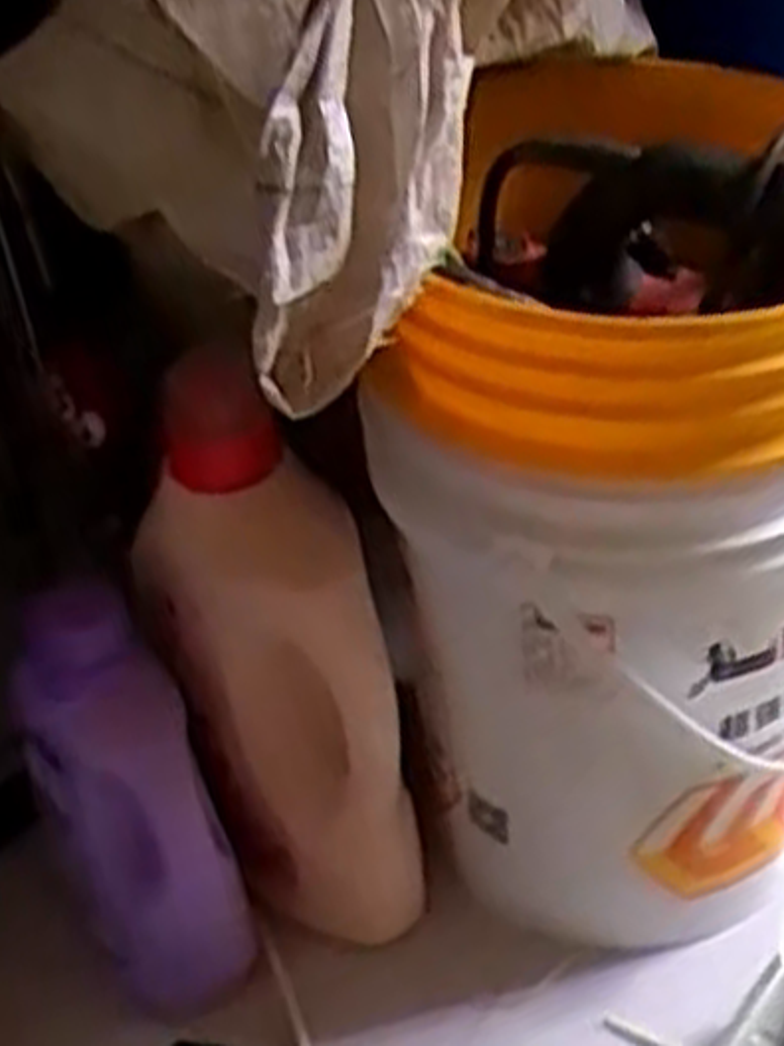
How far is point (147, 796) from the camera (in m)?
0.869
